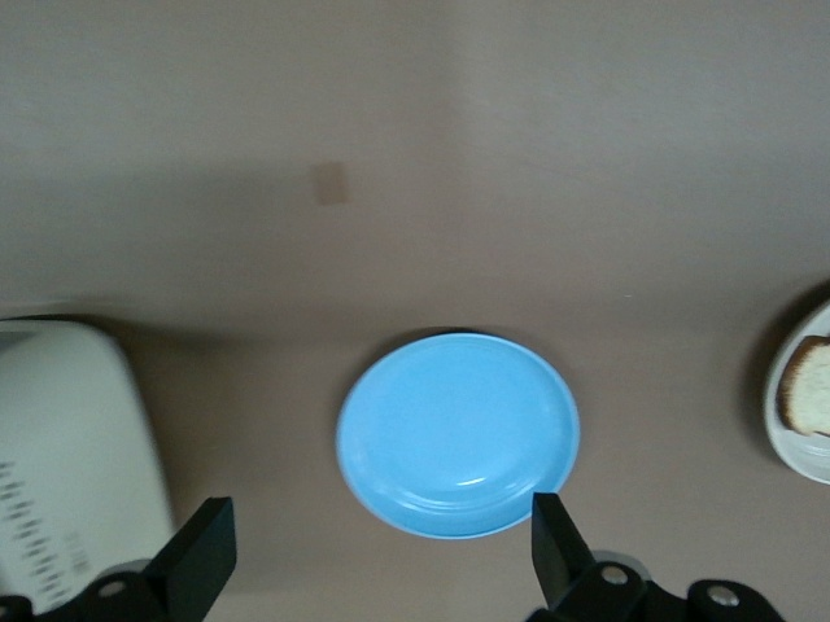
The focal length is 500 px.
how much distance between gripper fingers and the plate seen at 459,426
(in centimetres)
27.3
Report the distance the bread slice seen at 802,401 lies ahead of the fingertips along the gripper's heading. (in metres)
0.255
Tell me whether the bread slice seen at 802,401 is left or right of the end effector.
right
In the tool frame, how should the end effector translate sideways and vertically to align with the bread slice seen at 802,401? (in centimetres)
33.4 to the right and 3.2 down
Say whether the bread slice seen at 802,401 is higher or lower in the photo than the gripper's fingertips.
higher
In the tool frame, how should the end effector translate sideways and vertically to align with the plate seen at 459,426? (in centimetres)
4.5 to the right and 5.6 down
